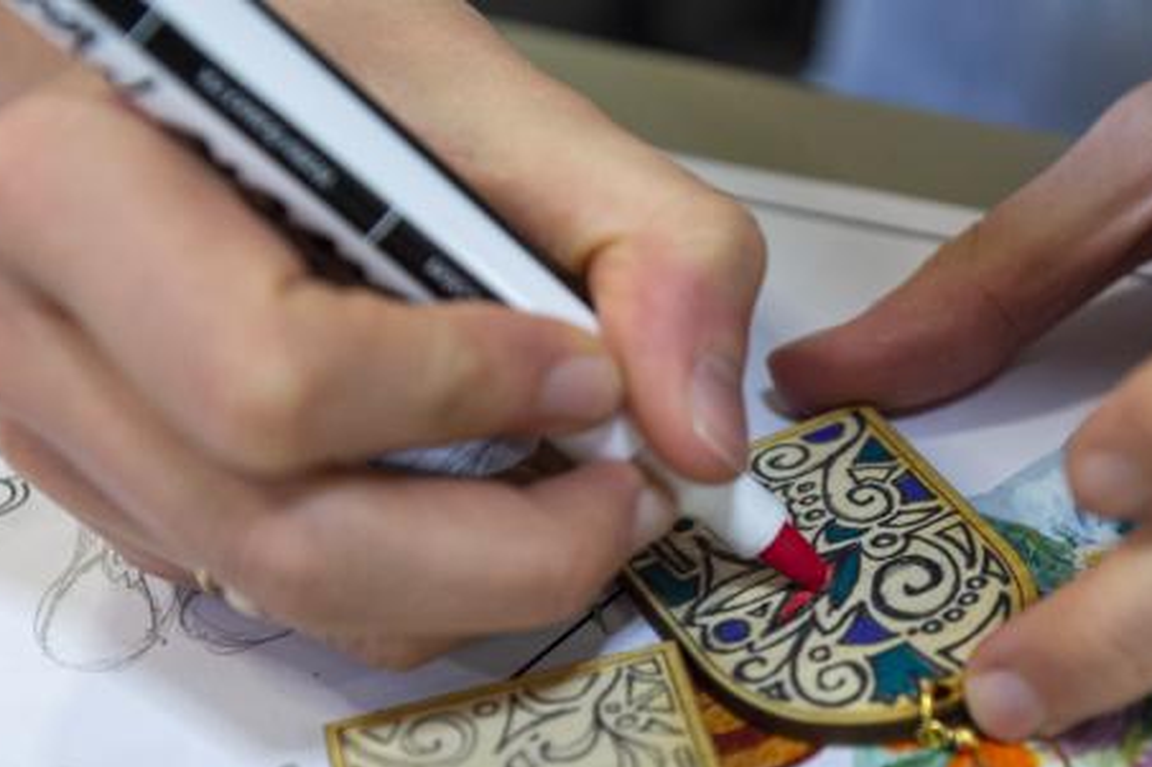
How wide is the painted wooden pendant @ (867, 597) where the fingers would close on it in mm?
38
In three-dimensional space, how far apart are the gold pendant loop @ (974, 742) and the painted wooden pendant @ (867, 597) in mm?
21
